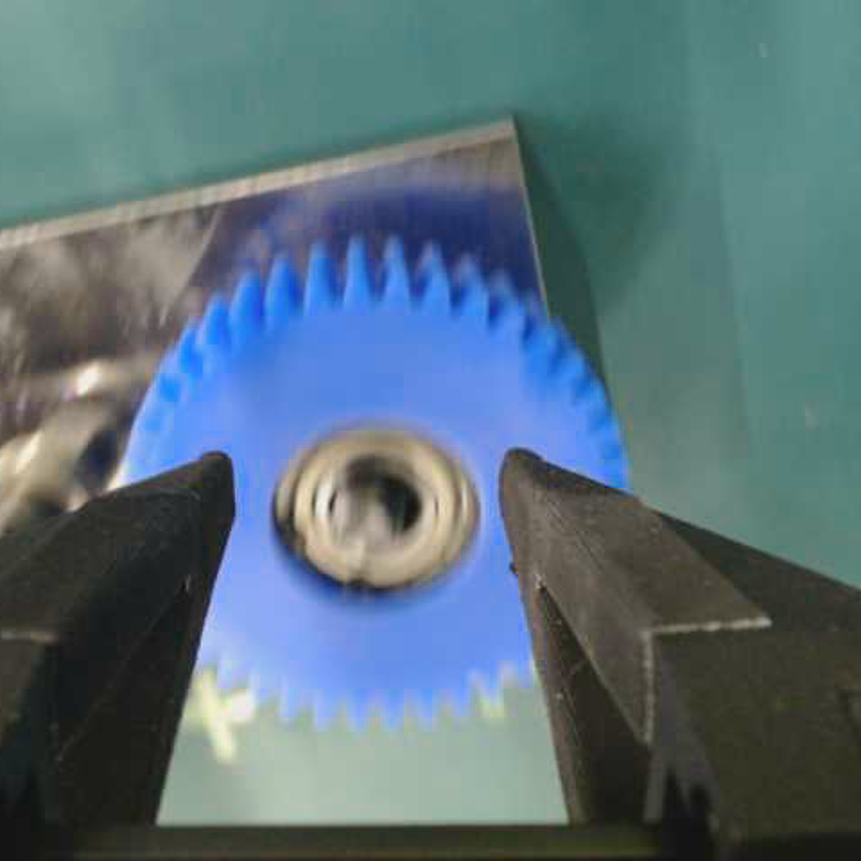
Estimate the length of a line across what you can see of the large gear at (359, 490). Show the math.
Real size ≈ 9.2 cm
Opposite edges: (258, 693), (474, 262)
Size in pixels = sqrt((474 - 258)^2 + (693 - 262)^2) = 482 px
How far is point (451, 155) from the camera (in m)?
0.222
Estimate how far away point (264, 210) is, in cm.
22.7
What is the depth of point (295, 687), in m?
0.217
